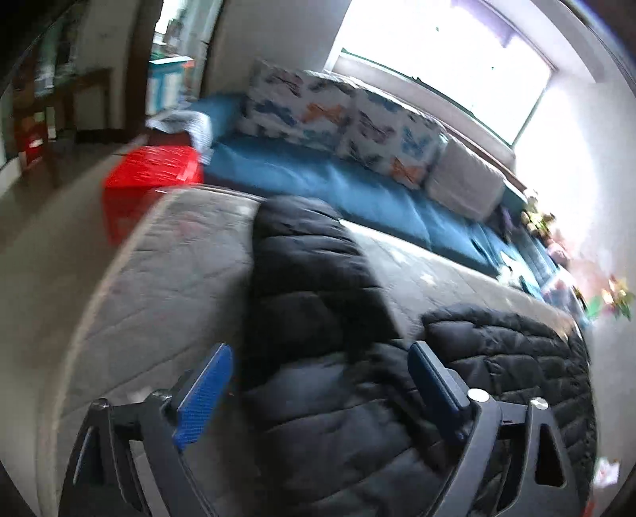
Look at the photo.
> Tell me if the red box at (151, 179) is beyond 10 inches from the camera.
Yes.
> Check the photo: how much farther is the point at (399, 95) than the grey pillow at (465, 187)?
10.3 inches.
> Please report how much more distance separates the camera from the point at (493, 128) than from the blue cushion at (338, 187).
About 27.4 inches further away.
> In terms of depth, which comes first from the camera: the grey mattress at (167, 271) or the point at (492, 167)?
The grey mattress at (167, 271) is closest.
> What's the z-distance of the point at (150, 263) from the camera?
Maybe 7.9 inches.
